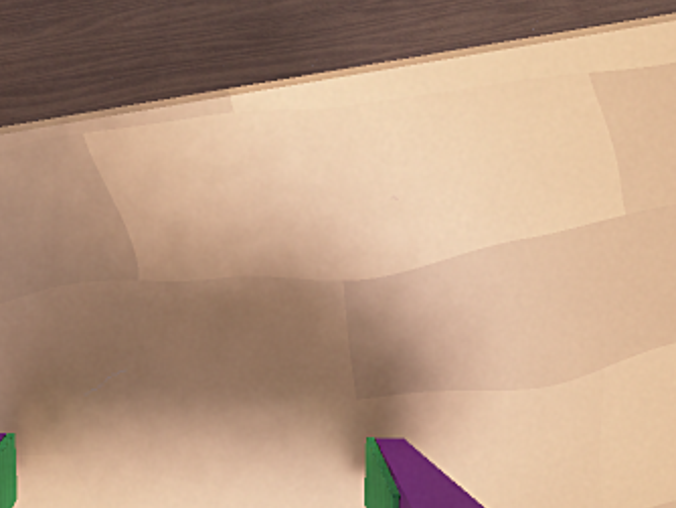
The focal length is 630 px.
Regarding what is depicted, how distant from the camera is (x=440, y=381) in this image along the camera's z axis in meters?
0.18

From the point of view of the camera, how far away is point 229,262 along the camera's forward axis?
0.534 ft

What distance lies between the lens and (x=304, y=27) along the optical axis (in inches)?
33.95

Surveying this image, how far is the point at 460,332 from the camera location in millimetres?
177

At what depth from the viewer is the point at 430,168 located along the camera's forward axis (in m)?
0.17

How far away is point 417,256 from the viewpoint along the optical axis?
171 millimetres

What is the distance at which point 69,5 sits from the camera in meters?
0.80
